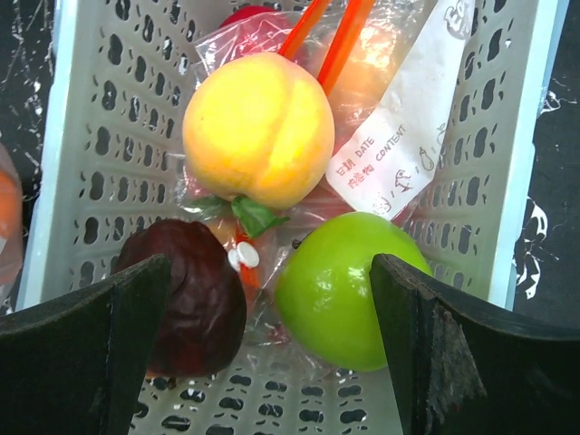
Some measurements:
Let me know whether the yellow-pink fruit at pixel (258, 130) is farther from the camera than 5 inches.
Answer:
Yep
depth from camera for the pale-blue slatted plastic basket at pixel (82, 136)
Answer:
6.2 inches
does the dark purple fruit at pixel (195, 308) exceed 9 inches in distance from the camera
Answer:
Nope
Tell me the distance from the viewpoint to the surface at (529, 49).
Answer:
4.9 inches
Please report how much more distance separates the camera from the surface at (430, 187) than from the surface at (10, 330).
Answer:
5.5 inches
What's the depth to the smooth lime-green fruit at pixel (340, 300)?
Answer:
5.9 inches
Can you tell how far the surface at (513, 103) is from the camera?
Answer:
5.1 inches
